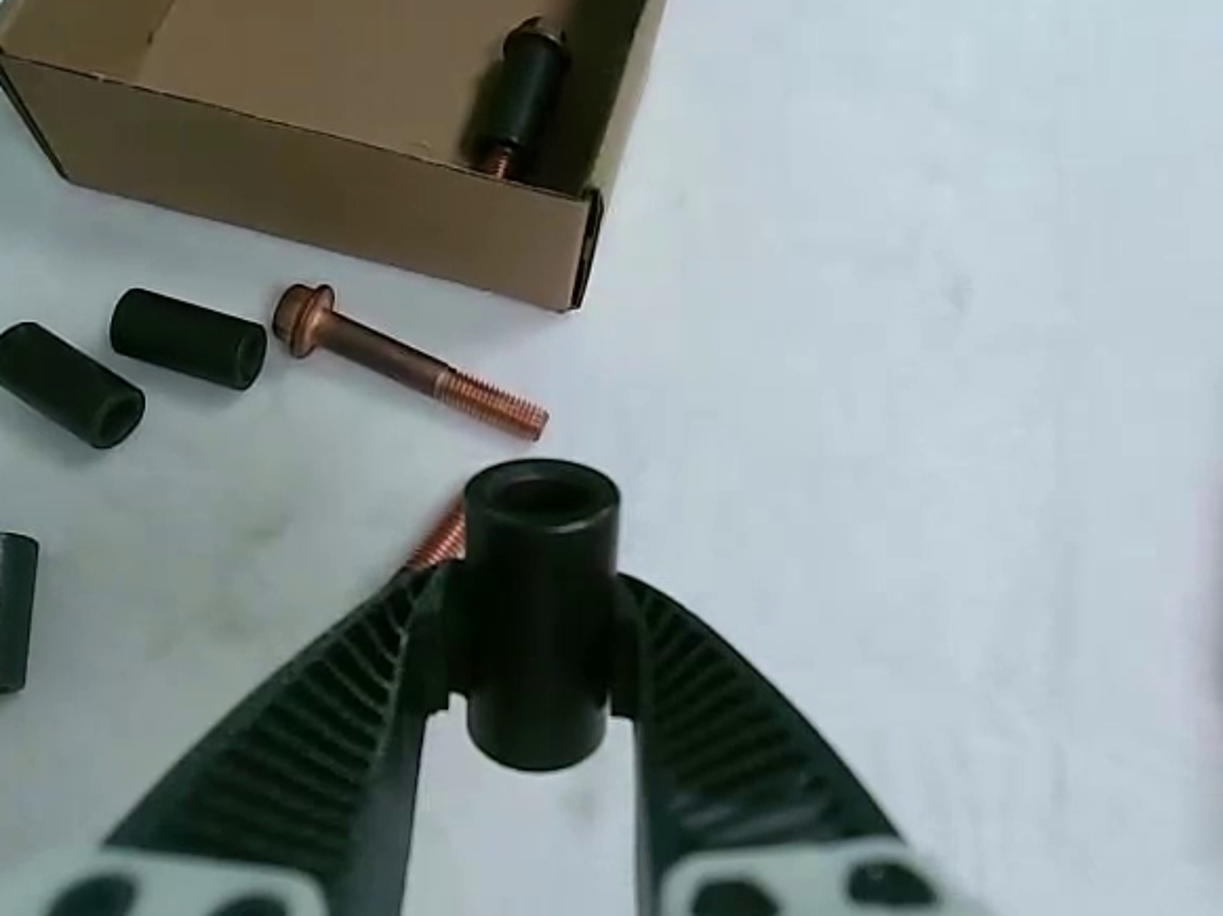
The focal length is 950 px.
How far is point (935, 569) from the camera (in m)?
0.247
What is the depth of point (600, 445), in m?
0.253
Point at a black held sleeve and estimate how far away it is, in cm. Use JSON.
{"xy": [544, 544], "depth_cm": 11.9}
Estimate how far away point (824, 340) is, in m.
0.270
